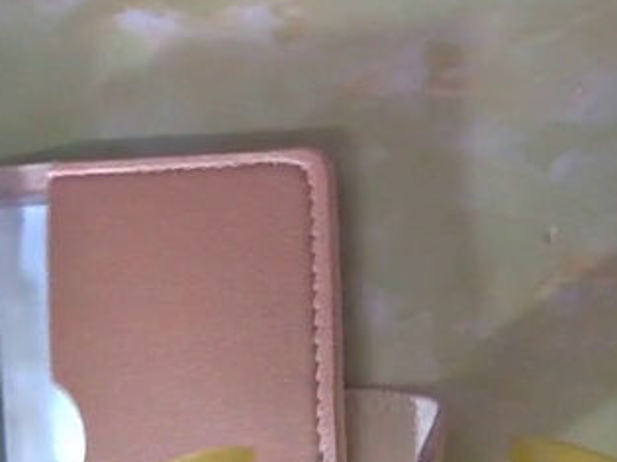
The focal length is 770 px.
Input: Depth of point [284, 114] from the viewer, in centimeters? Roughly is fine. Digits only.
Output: 14
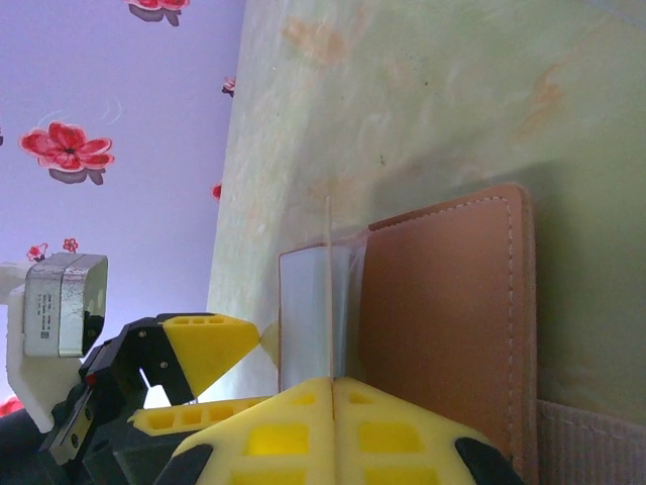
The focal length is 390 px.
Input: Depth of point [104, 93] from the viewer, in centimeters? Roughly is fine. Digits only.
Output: 59
